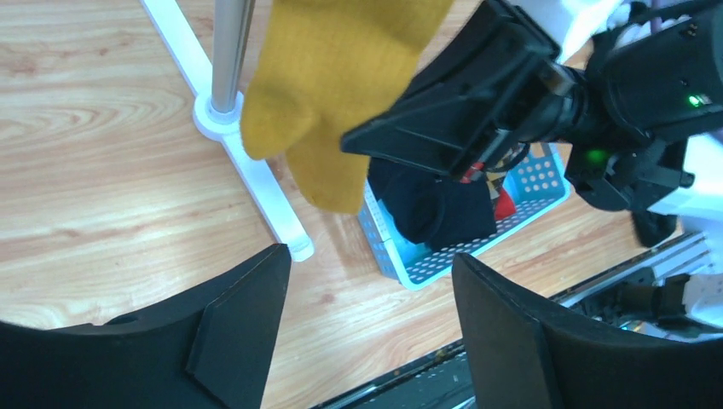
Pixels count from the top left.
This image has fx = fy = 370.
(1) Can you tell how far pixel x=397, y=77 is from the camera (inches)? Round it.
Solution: Estimated at 8 inches.
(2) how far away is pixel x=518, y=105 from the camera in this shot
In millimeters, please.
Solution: Around 224 millimeters.
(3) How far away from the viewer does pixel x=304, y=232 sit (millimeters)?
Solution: I'd say 423 millimeters.
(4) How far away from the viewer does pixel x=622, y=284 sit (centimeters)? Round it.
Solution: About 64 centimeters from the camera.
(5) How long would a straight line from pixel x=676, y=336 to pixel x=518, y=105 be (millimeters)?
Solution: I'd say 576 millimeters.
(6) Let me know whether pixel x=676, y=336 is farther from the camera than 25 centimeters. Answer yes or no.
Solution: yes
